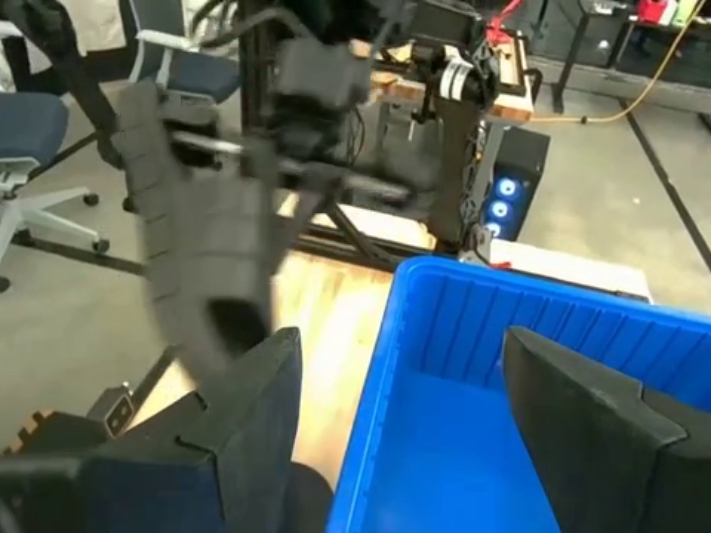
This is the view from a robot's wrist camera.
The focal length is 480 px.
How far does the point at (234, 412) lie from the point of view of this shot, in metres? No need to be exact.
Depth: 0.07 m.
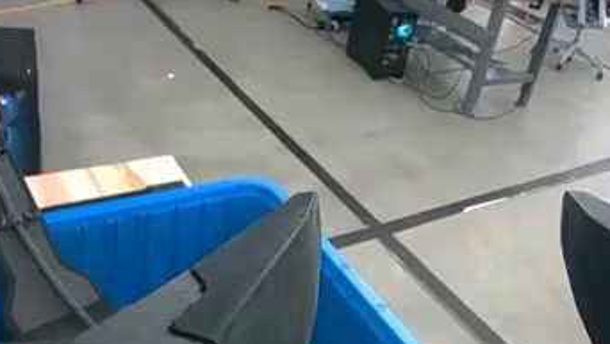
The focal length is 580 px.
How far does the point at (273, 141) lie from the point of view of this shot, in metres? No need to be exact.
Depth: 3.00 m.
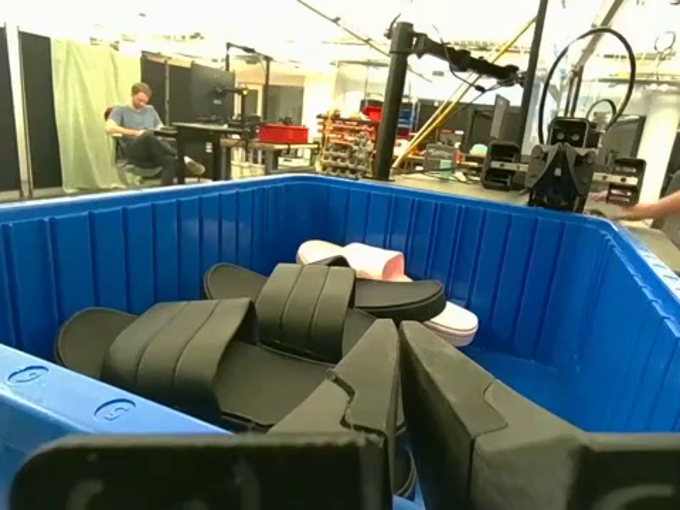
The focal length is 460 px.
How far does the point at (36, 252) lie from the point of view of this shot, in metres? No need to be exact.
Depth: 0.32 m.
